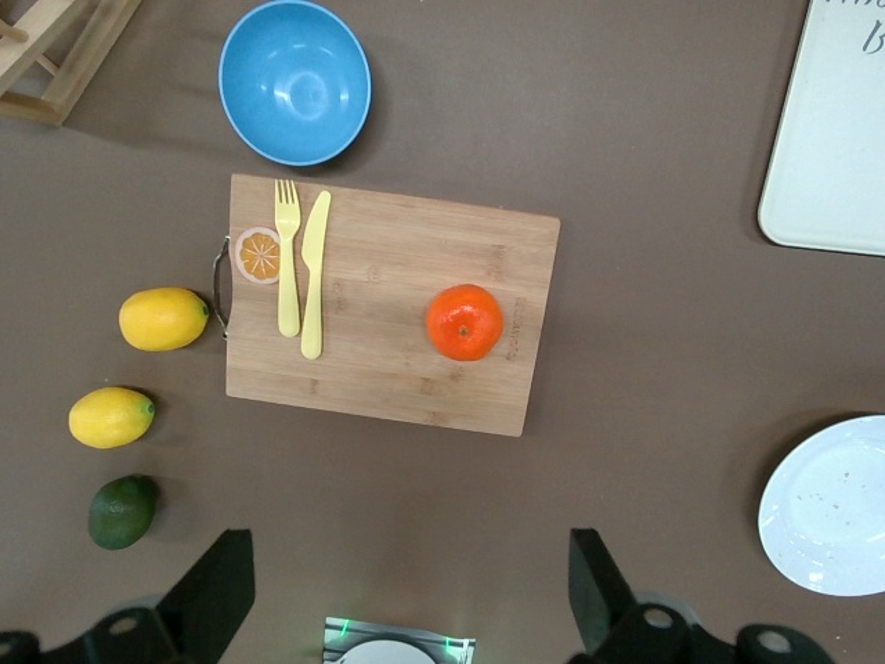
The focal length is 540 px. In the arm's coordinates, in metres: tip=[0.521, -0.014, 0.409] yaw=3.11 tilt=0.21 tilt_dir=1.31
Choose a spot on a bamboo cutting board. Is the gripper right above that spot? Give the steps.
Bamboo cutting board: pixel (397, 249)
Where the gripper would land: (454, 288)
Gap right in the image ≈ -0.058 m
Gap up in the image ≈ 0.034 m
Image right, in the arm's axes = (cos(yaw), sin(yaw)) = (cos(3.11), sin(3.11)) = (-1.000, 0.032)
Image up, in the arm's axes = (-sin(yaw), cos(yaw)) = (-0.032, -1.000)
Move = gap right × image right + gap up × image up = -0.058 × (-1.000, 0.032) + 0.034 × (-0.032, -1.000) = (0.057, -0.036) m
Target = tip + move = (0.521, -0.014) + (0.057, -0.036) = (0.578, -0.050) m
Length of the move = √(0.057² + (-0.036)²) = 0.067 m
Lined up (within 0.02 m)? 0.067 ≥ 0.02, so no
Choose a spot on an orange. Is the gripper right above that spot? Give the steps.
Orange: pixel (465, 318)
Where the gripper would land: (454, 288)
Gap right in the image ≈ 0.011 m
Gap up in the image ≈ -0.024 m
Image right, in the arm's axes = (cos(yaw), sin(yaw)) = (cos(3.11), sin(3.11)) = (-1.000, 0.032)
Image up, in the arm's axes = (-sin(yaw), cos(yaw)) = (-0.032, -1.000)
Move = gap right × image right + gap up × image up = 0.011 × (-1.000, 0.032) + (-0.024) × (-0.032, -1.000) = (-0.010, 0.024) m
Target = tip + move = (0.521, -0.014) + (-0.010, 0.024) = (0.511, 0.010) m
Length of the move = √((-0.010)² + 0.024²) = 0.026 m
Lined up (within 0.02 m)? 0.026 ≥ 0.02, so no
